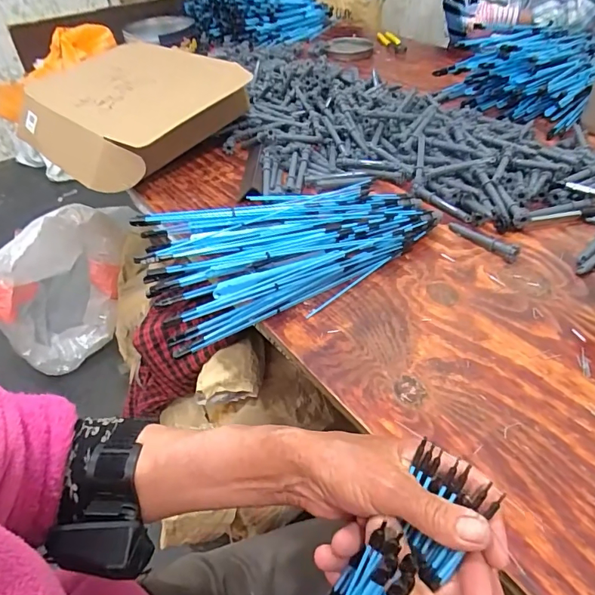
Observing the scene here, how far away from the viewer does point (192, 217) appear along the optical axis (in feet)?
1.814

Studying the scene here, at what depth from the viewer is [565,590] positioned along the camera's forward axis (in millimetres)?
293

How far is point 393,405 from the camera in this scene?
399 mm

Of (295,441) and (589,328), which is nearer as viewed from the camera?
(295,441)

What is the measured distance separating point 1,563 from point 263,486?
15.4 centimetres

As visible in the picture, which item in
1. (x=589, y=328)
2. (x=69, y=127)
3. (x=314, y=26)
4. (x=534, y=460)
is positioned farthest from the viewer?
(x=314, y=26)

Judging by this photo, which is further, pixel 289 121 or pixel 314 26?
pixel 314 26

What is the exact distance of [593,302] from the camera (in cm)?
48.8

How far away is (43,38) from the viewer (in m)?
1.220

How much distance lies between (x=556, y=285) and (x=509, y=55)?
1.860 ft

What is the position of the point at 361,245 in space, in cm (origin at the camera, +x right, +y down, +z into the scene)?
(7.4, -6.0, 51.5)

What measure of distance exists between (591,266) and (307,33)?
1.402 metres

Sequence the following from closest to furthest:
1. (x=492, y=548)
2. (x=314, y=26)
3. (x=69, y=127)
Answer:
(x=492, y=548), (x=69, y=127), (x=314, y=26)

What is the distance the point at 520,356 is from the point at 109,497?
0.381 m

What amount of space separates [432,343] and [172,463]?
0.272m

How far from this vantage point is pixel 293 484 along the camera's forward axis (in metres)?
0.304

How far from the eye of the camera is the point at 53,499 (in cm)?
31.0

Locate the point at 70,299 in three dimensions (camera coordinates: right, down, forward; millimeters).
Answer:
(-904, 8, 1769)

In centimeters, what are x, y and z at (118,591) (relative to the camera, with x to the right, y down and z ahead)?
(-15.5, 25.5, 38.5)

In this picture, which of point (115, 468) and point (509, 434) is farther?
point (509, 434)

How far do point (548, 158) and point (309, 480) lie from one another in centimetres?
62.8

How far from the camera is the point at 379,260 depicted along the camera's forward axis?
0.537 m

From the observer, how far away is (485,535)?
0.824 ft
